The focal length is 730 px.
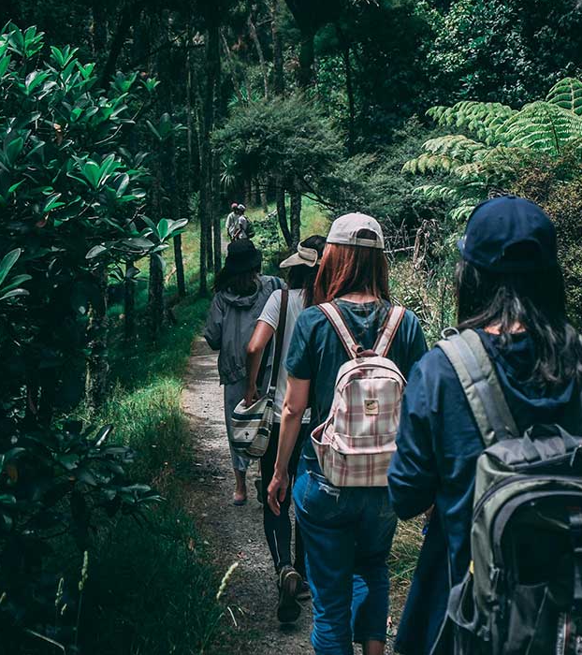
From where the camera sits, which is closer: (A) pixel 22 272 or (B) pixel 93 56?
(A) pixel 22 272

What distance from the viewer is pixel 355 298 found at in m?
2.83

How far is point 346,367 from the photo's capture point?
2.60m

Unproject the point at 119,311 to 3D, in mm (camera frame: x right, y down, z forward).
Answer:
(-5072, -491, 21587)

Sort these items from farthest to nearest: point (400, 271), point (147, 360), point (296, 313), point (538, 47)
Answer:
point (538, 47)
point (147, 360)
point (400, 271)
point (296, 313)

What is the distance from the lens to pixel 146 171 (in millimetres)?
3263

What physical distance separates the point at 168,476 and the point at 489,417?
4632 millimetres

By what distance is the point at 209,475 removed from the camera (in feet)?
21.9

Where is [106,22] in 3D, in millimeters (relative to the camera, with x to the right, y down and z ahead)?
(-2746, -4526, 10685)

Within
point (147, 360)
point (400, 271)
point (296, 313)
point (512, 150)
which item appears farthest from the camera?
point (147, 360)

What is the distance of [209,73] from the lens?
16.6 meters

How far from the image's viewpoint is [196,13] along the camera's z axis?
28.6ft

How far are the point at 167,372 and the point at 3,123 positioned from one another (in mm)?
8708

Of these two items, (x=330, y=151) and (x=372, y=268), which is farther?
(x=330, y=151)

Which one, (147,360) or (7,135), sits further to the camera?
(147,360)

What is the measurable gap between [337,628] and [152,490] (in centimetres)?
101

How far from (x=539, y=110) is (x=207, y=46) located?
1131 centimetres

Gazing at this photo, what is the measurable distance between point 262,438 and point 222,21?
6.49 meters

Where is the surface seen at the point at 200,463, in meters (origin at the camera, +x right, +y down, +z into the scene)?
(-0.86, 1.29, 6.99)

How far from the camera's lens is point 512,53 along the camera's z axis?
1839cm

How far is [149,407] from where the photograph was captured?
25.9ft

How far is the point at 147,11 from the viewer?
8.65 meters

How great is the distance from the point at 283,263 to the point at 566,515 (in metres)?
2.73
